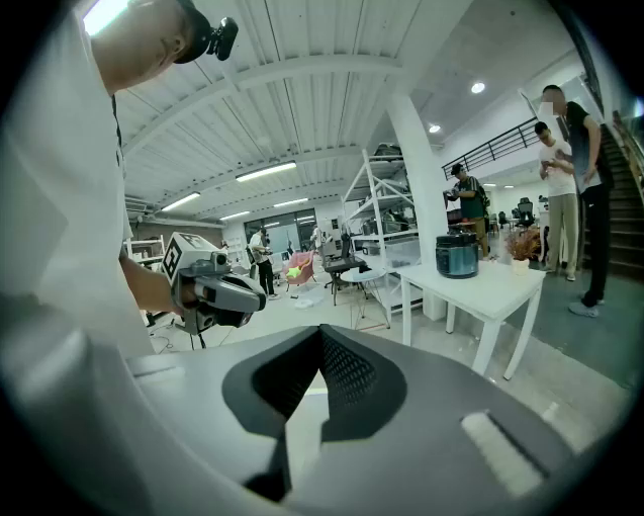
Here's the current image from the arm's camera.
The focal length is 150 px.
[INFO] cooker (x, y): (457,256)
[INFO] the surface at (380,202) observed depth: 6.0 ft
